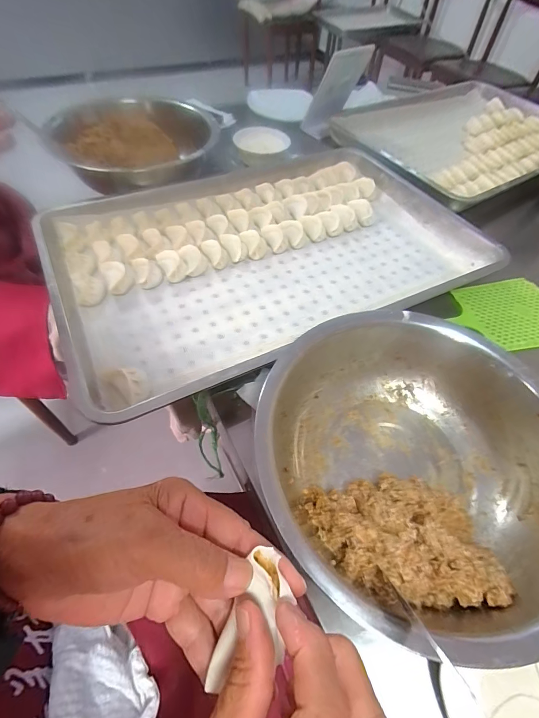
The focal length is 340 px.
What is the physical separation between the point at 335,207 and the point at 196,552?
56.0 cm

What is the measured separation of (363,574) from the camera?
0.258 m

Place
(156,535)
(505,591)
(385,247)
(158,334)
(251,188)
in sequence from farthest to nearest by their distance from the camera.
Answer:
1. (251,188)
2. (385,247)
3. (158,334)
4. (505,591)
5. (156,535)

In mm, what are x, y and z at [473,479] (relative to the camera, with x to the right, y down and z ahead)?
(211, 124, 354)

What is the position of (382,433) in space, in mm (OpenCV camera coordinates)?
(125, 82, 378)

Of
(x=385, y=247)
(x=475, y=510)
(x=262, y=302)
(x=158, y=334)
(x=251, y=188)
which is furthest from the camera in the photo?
(x=251, y=188)

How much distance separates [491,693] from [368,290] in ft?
1.385

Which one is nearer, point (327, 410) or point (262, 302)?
point (327, 410)

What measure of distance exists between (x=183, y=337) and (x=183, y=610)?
29.2 centimetres

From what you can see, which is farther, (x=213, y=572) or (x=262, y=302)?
(x=262, y=302)

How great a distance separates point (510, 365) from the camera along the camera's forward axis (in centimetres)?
34.1

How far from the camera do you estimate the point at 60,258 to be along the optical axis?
19.24 inches

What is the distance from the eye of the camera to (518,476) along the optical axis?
332 mm

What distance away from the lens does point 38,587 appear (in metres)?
0.161

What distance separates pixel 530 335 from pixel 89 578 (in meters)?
0.560

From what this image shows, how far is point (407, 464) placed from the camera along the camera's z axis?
0.358 m

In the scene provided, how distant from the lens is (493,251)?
50.0 cm

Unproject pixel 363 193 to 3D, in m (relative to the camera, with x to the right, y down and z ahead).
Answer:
(0.169, -0.298, 0.617)

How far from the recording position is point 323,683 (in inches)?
5.42

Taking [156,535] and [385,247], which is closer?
[156,535]

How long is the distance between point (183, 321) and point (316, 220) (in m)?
0.282

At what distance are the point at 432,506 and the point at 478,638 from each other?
8.9 centimetres

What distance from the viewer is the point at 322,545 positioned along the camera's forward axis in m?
0.292
